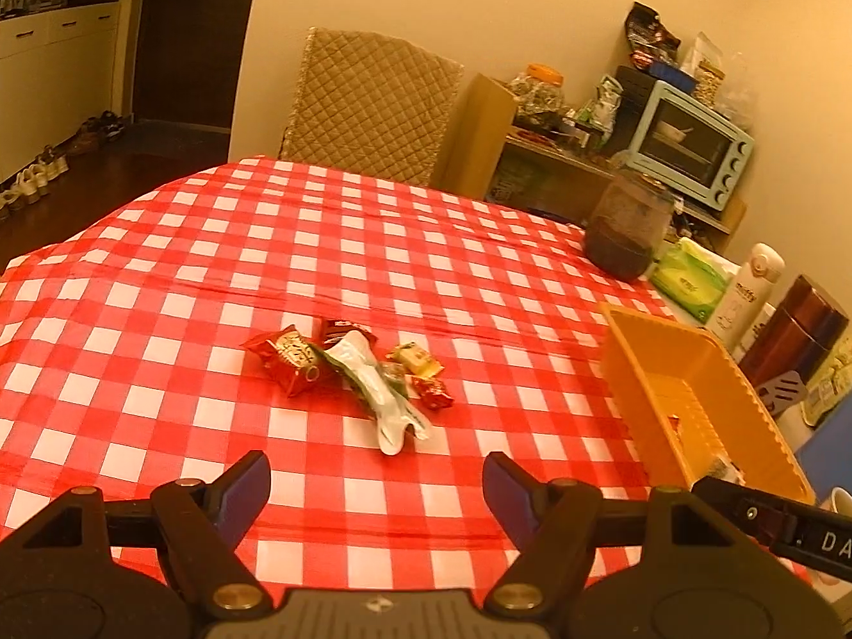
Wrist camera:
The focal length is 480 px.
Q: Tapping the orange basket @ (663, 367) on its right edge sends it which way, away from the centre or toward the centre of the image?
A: toward the centre
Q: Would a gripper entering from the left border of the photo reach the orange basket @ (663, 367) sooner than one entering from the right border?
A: no
